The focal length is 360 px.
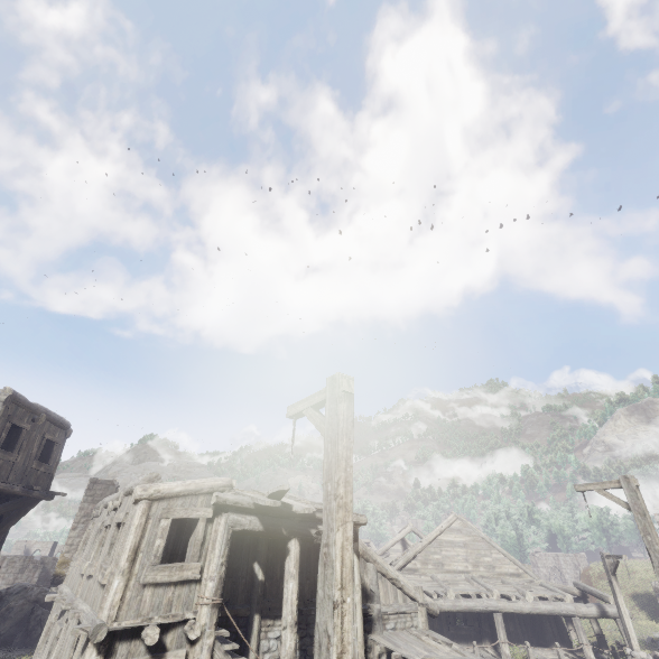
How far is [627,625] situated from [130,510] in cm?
2142

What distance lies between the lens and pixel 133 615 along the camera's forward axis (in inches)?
315

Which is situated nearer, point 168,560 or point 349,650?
point 349,650

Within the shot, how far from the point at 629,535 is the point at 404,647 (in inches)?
3418

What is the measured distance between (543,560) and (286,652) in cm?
5024

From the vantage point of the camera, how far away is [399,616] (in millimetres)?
13945

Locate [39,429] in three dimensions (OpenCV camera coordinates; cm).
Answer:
(-1221, 429, 1514)

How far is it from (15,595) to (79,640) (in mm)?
15892

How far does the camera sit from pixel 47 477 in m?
15.8

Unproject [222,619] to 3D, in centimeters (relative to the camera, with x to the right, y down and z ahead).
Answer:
(-312, 845, 1062)

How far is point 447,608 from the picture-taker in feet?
58.3

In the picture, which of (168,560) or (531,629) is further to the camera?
(531,629)

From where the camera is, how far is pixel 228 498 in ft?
32.0

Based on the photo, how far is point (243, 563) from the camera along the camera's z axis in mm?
11530

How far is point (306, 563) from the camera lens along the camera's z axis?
1271 cm

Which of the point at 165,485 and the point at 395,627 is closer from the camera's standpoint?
the point at 165,485

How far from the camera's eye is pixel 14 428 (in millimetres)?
14095

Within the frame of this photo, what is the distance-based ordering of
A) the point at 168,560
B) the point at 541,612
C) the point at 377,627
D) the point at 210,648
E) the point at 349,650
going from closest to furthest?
1. the point at 349,650
2. the point at 210,648
3. the point at 168,560
4. the point at 377,627
5. the point at 541,612

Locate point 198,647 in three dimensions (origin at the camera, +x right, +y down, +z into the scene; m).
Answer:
(-2.95, 7.20, 8.27)

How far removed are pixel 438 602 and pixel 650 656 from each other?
37.5 ft

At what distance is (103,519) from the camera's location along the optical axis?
12.8m

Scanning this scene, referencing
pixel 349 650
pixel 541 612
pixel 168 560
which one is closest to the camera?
pixel 349 650

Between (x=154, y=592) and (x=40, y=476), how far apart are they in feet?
35.5
